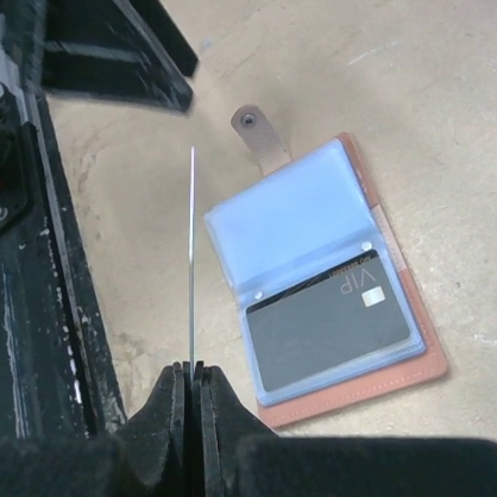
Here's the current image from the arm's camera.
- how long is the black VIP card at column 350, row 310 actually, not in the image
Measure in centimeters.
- 8.4 centimetres.
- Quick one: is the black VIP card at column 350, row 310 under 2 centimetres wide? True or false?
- False.
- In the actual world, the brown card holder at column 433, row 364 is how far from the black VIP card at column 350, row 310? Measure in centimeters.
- 4.9 centimetres.
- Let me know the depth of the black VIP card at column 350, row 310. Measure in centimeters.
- 27.8 centimetres.
